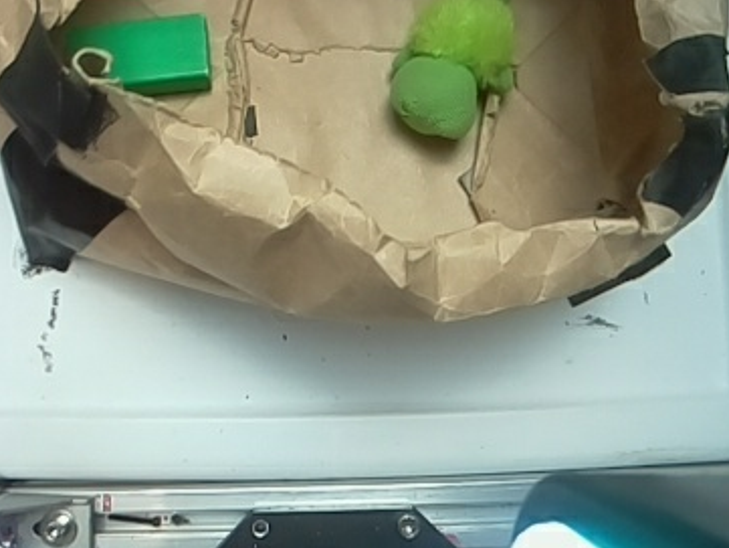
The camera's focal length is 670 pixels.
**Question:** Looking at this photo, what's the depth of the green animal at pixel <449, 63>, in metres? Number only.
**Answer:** 0.281

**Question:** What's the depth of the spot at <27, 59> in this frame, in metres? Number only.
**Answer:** 0.169

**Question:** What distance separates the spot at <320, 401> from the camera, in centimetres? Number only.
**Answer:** 27.6

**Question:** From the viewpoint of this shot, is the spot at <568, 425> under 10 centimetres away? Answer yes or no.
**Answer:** no

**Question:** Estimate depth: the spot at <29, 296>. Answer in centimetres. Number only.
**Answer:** 26.4

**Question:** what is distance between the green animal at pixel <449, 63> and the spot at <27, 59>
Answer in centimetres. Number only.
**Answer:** 16.9

